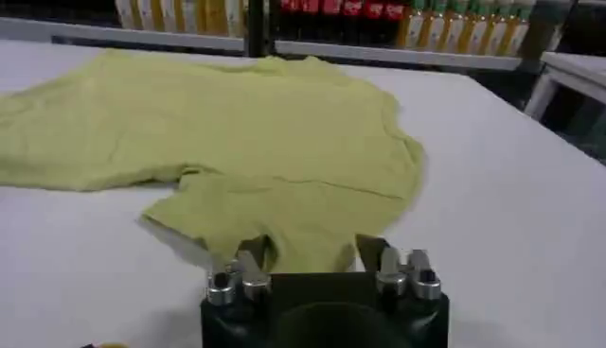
**Guess how far the surface at column 506, row 159 is from the lens.**
14.8 inches

**Guess how far the surface at column 75, row 24 is from the lens.**
40.8 inches

**Guess how far the surface at column 265, row 124 is from the lens.**
15.2 inches

